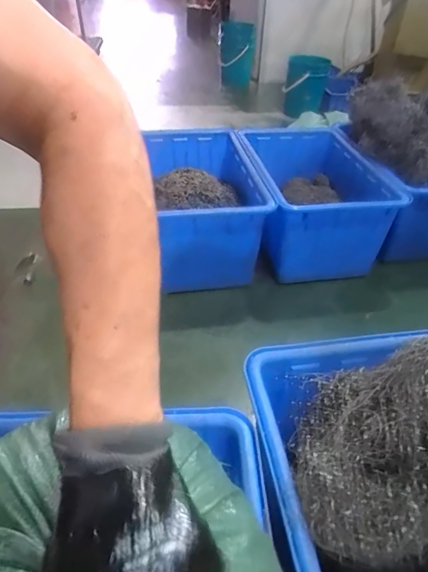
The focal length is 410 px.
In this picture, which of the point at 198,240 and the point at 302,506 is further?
the point at 198,240

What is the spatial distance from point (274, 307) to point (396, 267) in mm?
524

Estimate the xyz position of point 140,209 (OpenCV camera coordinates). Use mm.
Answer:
(-49, -51, 273)

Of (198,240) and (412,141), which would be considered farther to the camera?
(412,141)

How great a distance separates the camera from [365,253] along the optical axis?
1.409 meters

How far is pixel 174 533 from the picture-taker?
23.4 centimetres

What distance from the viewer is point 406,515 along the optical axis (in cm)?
56.3

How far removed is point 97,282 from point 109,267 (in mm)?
12

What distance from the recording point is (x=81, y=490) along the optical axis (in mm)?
244

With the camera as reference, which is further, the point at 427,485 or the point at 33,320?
the point at 33,320

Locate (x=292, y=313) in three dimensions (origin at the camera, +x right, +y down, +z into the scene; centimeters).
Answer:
(27.4, 9.3, 141.2)

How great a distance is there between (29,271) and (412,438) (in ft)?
4.421

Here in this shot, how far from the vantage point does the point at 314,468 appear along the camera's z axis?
0.599 m

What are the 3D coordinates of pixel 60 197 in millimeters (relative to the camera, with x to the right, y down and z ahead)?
(-96, -56, 261)

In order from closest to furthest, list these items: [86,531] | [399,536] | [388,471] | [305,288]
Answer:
1. [86,531]
2. [399,536]
3. [388,471]
4. [305,288]

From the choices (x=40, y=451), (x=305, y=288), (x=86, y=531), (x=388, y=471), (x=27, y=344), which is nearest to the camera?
(x=86, y=531)

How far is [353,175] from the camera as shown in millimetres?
1569

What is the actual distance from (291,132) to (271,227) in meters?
0.607

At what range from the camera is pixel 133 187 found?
0.269 metres

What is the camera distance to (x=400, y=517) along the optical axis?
0.563 meters

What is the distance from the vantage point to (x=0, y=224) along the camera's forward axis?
6.465 ft

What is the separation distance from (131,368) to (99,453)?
52 mm

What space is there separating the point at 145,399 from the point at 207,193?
1197mm
